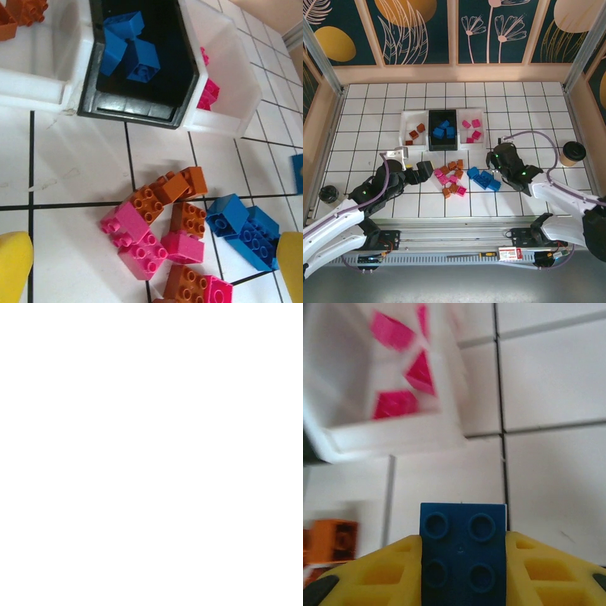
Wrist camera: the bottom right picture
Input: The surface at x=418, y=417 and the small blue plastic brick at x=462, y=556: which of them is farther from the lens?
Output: The surface at x=418, y=417
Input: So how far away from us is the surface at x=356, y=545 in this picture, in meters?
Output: Around 0.207 m
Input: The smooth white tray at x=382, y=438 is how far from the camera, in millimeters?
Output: Around 189 mm
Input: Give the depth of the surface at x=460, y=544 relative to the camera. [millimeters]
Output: Around 86 mm
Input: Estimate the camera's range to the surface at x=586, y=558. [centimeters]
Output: Around 15.7 cm
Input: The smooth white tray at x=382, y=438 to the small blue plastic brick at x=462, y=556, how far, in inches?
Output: Around 5.1 in
